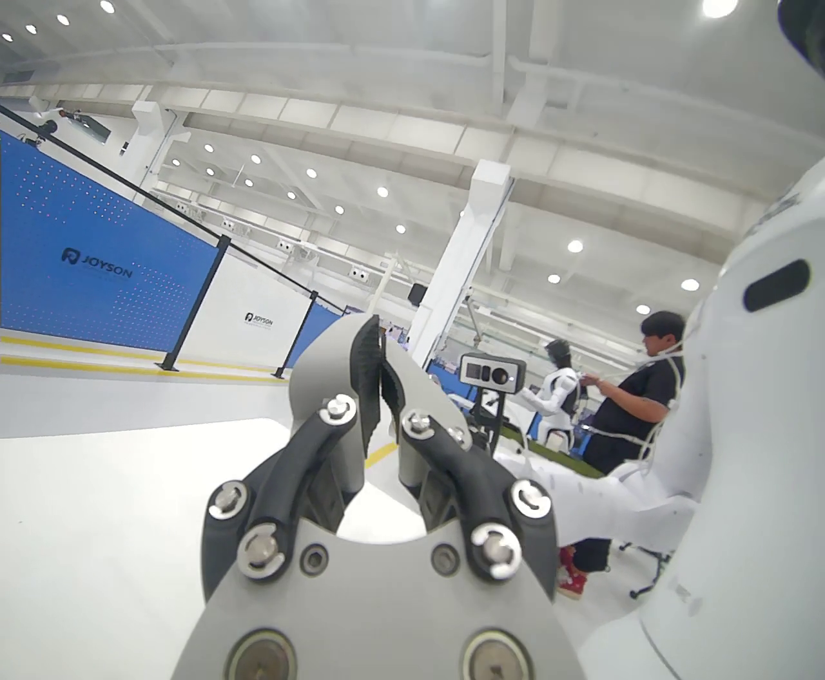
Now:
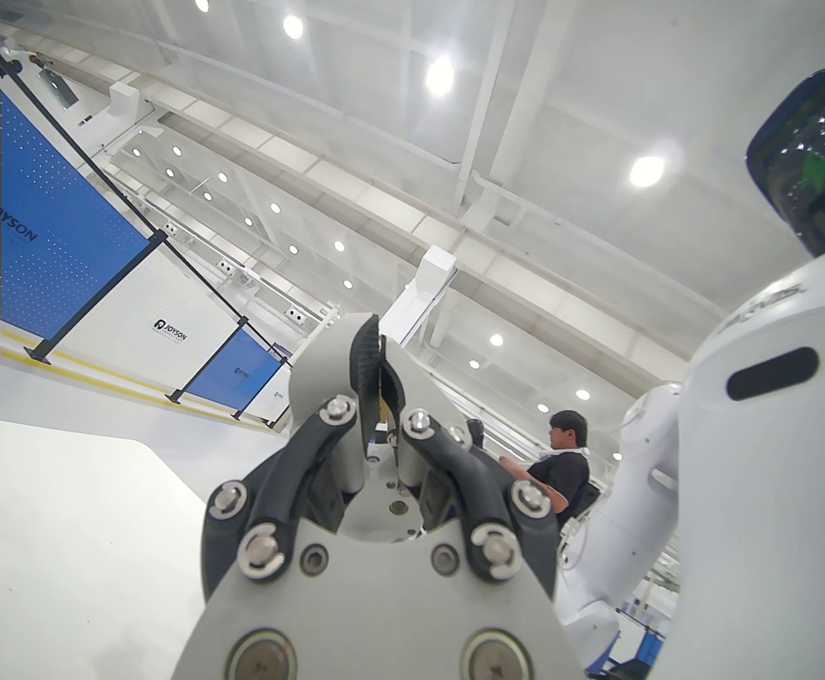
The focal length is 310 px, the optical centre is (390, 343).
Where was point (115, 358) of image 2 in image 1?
[225, 352]
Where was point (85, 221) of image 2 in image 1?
[162, 246]
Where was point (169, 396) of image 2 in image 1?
[274, 375]
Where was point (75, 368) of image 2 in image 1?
[197, 369]
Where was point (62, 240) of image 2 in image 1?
[152, 268]
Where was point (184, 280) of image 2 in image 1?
[256, 271]
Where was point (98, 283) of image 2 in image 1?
[191, 294]
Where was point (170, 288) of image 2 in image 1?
[247, 282]
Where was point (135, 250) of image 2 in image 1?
[208, 258]
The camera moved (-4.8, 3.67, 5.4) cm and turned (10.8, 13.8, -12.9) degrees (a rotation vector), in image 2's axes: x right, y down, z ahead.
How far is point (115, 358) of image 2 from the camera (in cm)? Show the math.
In image 1: (225, 352)
Lens distortion: too large to triangulate
Depth by eye ~ 240.6 cm
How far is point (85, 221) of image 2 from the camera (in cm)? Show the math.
In image 1: (162, 246)
Lens distortion: too large to triangulate
Depth by eye ~ 171.0 cm
